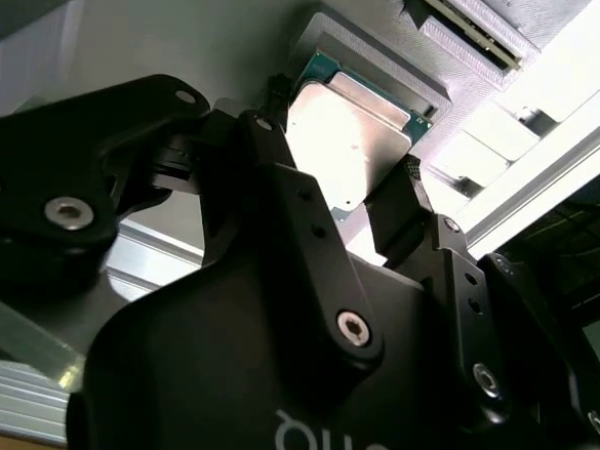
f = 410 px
Prompt: Is the cpu @ column 350, row 136 nearer than 0.2 m to the camera or not?
Response: Yes.

Prompt: Compare pixel column 510, row 421 with pixel column 580, row 112: which one is closer to the camera?
Response: Of pixel column 580, row 112 and pixel column 510, row 421, the one nearer the lens is pixel column 510, row 421.

Prompt: Does pixel column 78, row 216 appear closer to the camera than pixel column 387, row 232 in this picture?
Response: Yes.

Prompt: How far off is pixel column 295, row 186 from whoever took this picture?
Response: The distance from the camera to pixel column 295, row 186 comes out to 0.094 m.

Prompt: Which of pixel column 433, row 99 and pixel column 388, row 414 is at the front, depth-wise?
Response: Comparing pixel column 433, row 99 and pixel column 388, row 414, the smaller distance from the camera belongs to pixel column 388, row 414.

Prompt: If you measured straight from pixel column 433, row 99 to the cpu @ column 350, row 136 with a ruler, what would you get?
Response: The actual distance between pixel column 433, row 99 and the cpu @ column 350, row 136 is close to 0.032 m.

Prompt: Can you estimate how far pixel column 295, row 186 is from pixel column 388, row 414?
Response: A string stretched from pixel column 388, row 414 to pixel column 295, row 186 would measure 0.051 m.

